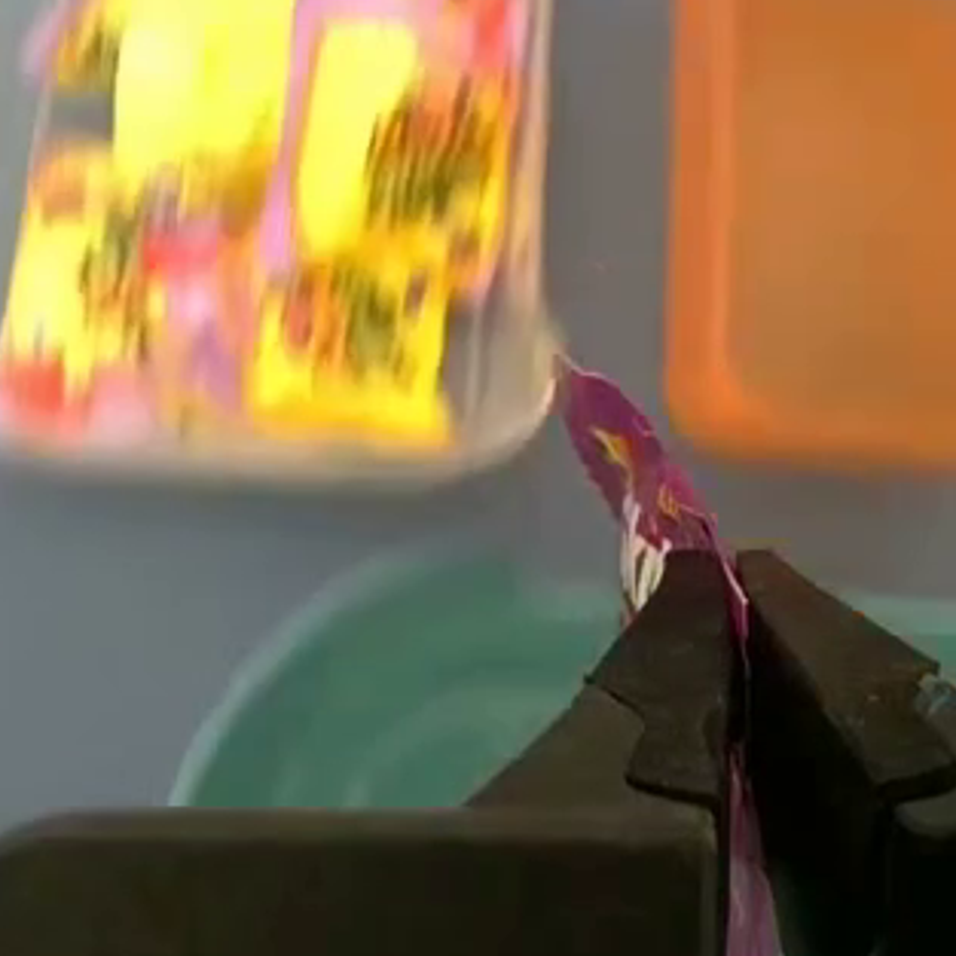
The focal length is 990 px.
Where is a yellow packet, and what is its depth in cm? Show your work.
Position in the image: (346, 377)
Endpoints: (255, 354), (441, 354)
Span in pixels = 441 - 255 = 186 px
Physical span ~ 4.6 cm
Distance = focal length * physical span / span in pixels = 990 * 4.6 / 186 = 24.5 cm
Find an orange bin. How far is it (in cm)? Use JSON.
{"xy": [920, 291], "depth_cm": 32.4}
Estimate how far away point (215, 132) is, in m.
0.243
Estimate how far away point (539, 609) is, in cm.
26.1
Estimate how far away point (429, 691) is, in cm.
26.1
